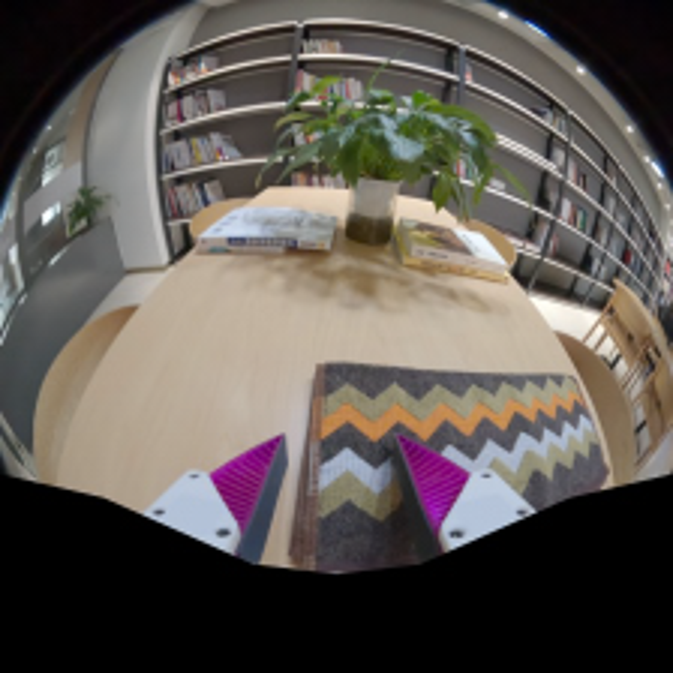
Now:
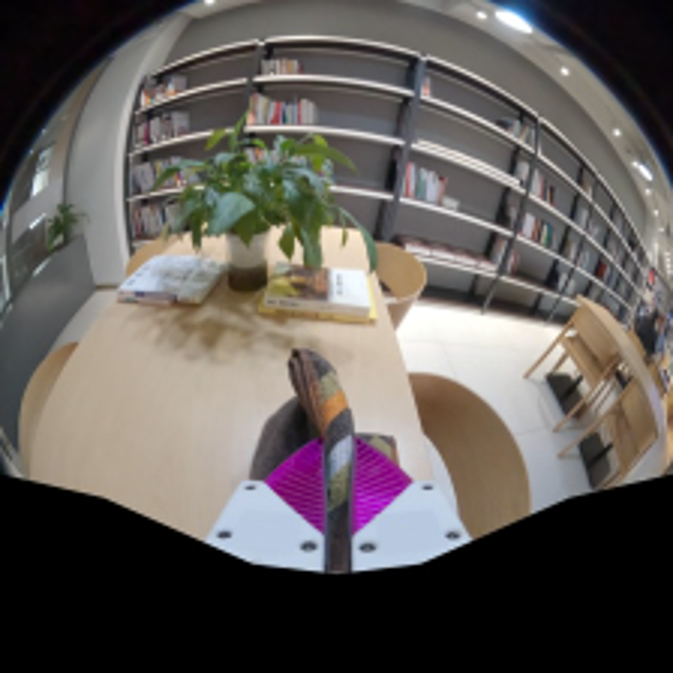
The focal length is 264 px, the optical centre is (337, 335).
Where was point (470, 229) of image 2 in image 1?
[516, 211]
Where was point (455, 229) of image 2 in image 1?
[500, 210]
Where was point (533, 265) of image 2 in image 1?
[569, 249]
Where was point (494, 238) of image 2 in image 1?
[536, 220]
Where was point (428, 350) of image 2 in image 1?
hidden
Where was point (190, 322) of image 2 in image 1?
[326, 270]
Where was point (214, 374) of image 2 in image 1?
[393, 323]
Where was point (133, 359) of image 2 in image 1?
[256, 311]
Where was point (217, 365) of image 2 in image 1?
[391, 313]
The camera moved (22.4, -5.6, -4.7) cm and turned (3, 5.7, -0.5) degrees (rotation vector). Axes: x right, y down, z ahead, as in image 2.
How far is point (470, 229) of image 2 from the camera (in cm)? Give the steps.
Same point in image 1: (516, 211)
Lens distortion: too large to triangulate
Depth by eye ≈ 201.4 cm
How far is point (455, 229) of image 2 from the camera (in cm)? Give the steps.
Same point in image 1: (500, 210)
Lens distortion: too large to triangulate
Depth by eye ≈ 202.3 cm
